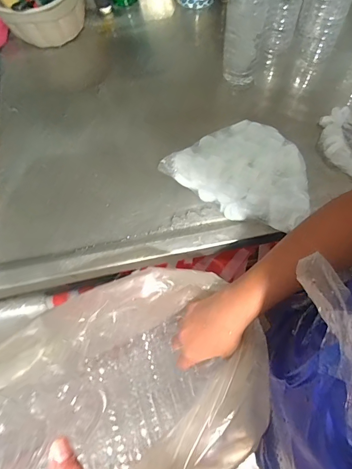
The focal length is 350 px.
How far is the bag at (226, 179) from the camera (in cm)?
54.0
